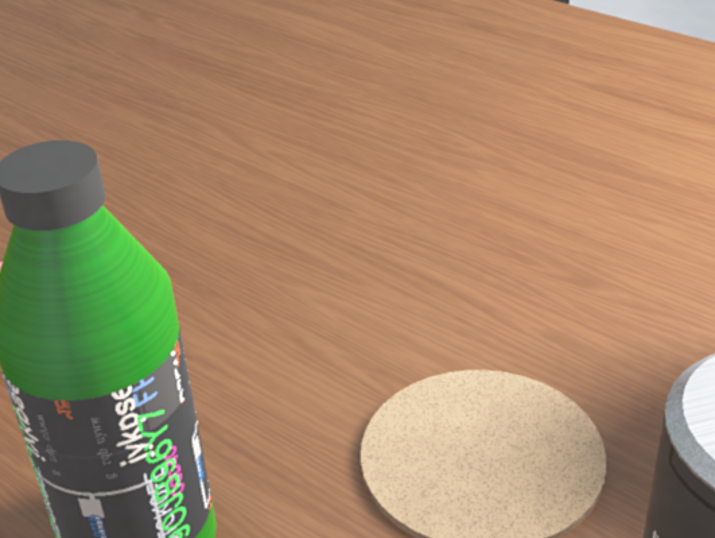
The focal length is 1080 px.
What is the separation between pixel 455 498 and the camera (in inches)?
16.47

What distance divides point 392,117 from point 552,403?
0.894 ft

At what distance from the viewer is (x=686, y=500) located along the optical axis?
281mm

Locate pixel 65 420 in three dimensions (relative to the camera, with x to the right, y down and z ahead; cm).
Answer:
(-9.2, 4.7, 33.9)

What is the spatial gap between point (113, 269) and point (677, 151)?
0.40 metres

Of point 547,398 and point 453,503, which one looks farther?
point 547,398

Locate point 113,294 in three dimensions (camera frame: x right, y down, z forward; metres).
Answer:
(-0.074, 0.008, 0.327)

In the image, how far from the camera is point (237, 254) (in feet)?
1.85

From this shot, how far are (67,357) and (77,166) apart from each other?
2.26 inches

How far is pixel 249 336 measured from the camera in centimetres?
51.0

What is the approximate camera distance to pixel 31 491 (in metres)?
0.44

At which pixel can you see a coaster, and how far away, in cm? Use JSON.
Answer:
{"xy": [484, 463], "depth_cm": 43.2}

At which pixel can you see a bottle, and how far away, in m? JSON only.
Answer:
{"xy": [97, 378], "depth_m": 0.331}

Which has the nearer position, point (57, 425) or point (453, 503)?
point (57, 425)

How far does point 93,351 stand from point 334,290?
0.727 feet

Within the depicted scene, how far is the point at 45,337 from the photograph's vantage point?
1.062ft

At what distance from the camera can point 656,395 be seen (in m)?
0.47

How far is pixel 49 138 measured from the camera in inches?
26.59
